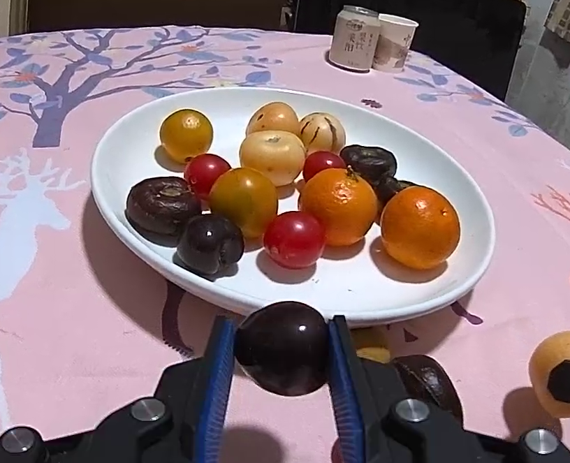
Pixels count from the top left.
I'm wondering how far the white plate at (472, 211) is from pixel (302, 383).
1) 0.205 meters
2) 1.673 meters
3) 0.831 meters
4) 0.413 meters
1
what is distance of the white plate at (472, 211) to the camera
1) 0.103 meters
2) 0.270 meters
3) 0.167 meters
2
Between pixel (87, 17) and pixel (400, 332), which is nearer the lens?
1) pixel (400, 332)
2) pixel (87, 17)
1
